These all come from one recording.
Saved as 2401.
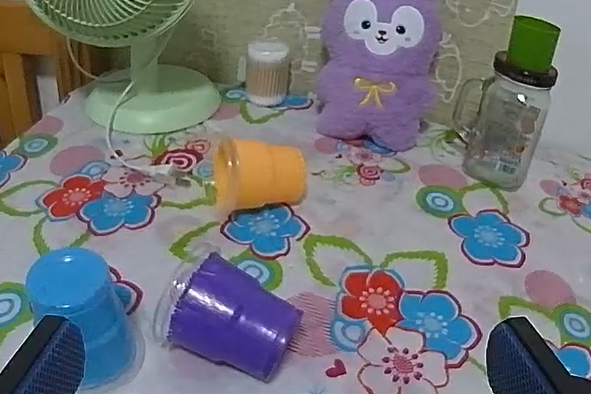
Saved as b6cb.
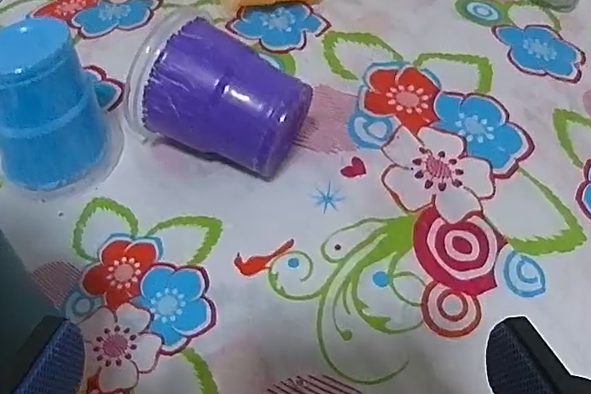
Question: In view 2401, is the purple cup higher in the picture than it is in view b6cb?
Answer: no

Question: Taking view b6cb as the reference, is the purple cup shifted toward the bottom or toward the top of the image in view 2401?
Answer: toward the bottom

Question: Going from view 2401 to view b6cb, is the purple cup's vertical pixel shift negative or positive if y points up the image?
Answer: positive

